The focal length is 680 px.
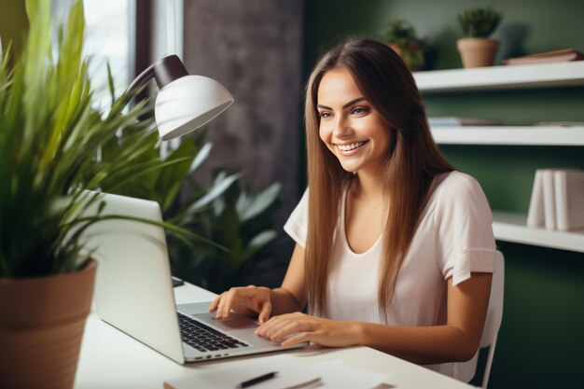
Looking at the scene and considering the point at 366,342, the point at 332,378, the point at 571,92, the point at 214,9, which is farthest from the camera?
the point at 214,9

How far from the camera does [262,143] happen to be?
3697mm

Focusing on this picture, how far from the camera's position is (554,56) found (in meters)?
2.45

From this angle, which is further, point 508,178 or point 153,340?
point 508,178

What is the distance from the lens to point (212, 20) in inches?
136

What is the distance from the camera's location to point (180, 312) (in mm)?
1513

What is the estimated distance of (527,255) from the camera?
285cm

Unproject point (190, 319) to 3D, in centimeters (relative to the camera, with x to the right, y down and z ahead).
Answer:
(-22, 27, 146)

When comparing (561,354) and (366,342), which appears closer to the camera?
(366,342)

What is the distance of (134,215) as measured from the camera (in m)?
1.13

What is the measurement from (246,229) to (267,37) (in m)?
1.11

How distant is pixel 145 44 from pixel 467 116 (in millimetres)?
1631

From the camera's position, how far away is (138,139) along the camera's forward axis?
2.78ft

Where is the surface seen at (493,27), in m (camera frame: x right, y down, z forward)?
(0.83, -0.68, 2.77)

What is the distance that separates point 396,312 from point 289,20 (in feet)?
8.00

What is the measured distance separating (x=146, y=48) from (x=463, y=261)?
7.77 feet

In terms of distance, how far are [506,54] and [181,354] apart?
7.20 ft

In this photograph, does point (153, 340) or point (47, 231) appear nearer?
point (47, 231)

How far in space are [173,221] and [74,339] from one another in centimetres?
203

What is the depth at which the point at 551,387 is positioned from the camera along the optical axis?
2.77m

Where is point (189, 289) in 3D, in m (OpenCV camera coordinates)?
(-0.28, 0.26, 1.84)

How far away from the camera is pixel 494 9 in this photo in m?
2.90

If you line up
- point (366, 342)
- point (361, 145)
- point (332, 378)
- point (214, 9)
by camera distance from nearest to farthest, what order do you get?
1. point (332, 378)
2. point (366, 342)
3. point (361, 145)
4. point (214, 9)
